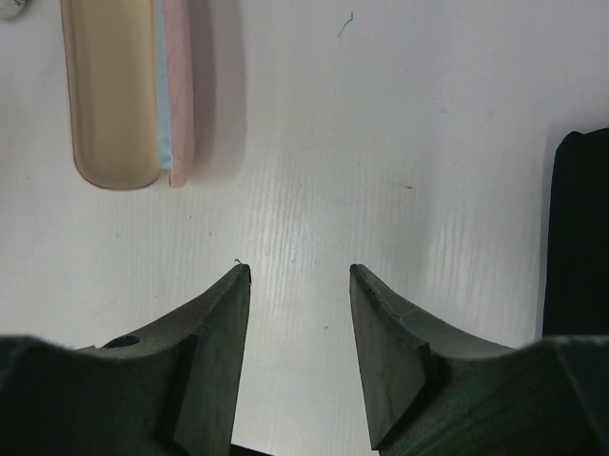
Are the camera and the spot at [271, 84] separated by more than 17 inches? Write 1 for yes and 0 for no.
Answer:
0
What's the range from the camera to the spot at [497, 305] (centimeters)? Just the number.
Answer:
22.3
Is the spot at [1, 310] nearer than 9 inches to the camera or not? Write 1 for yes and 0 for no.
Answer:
0
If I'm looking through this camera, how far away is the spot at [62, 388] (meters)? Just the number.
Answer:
0.038
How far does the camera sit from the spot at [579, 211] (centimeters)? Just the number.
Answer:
19.6
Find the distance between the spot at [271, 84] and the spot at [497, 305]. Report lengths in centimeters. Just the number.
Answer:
20.3
